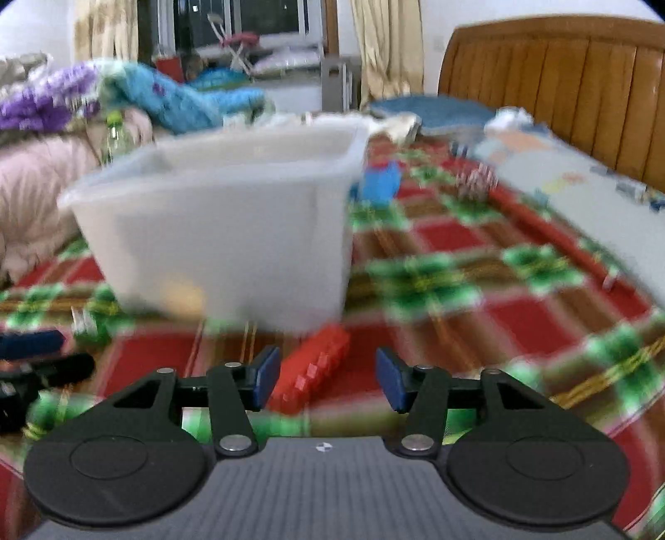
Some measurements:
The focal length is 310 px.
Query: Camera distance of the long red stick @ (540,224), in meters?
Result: Around 0.352 m
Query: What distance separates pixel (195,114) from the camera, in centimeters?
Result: Around 57.8 cm
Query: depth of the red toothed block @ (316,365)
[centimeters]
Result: Around 19.1 cm
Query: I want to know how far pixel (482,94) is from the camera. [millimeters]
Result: Around 1002 mm
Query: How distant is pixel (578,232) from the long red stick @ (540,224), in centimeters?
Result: Around 8.3 cm
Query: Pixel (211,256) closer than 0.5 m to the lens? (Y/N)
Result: Y
